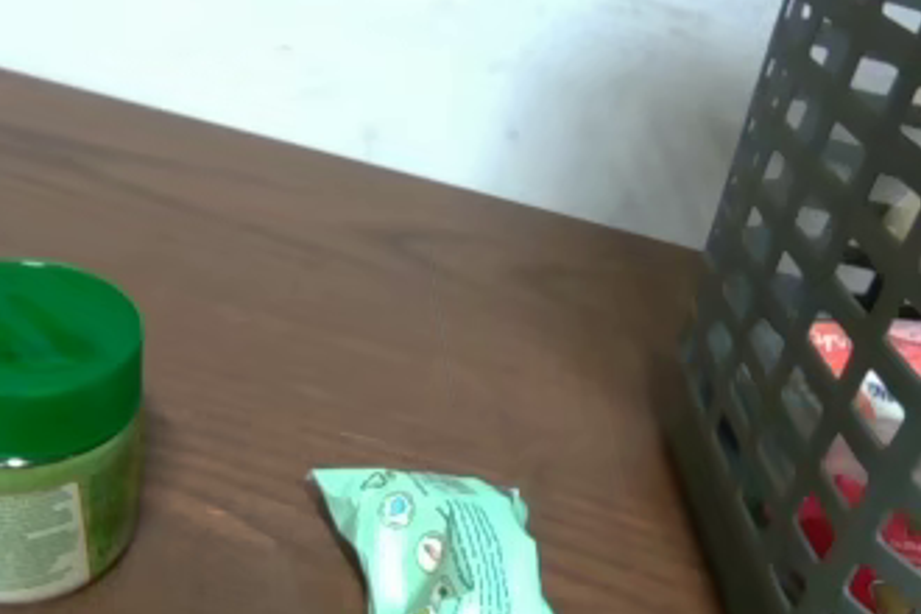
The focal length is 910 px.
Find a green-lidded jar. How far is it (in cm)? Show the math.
Pixel: (12, 330)
Edge pixels: (12, 260), (12, 601)
Size in the image = 601 - 260 = 341 px
Physical size ≈ 9.9 cm
Depth = focal length · physical size / size in the image = 910 · 9.9 / 341 = 26.4 cm
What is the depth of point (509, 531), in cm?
27.3
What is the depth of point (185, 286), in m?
0.434
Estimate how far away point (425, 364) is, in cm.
42.9
